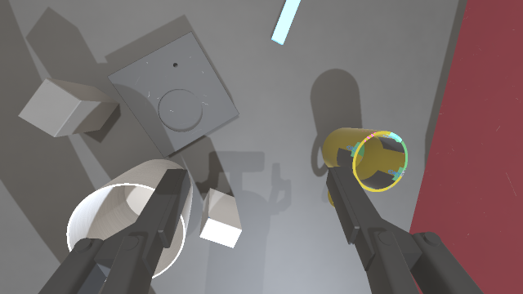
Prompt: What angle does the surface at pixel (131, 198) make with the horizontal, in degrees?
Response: 1 degree.

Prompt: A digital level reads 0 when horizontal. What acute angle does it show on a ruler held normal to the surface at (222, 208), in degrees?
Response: 0 degrees.

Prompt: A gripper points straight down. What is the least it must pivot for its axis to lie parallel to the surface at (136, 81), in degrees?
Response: 90 degrees.

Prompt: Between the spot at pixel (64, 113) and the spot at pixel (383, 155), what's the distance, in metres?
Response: 0.368 m.

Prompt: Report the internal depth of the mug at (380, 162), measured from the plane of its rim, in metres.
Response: 0.078 m.

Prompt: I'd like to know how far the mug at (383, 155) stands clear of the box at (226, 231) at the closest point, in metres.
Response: 0.130 m.

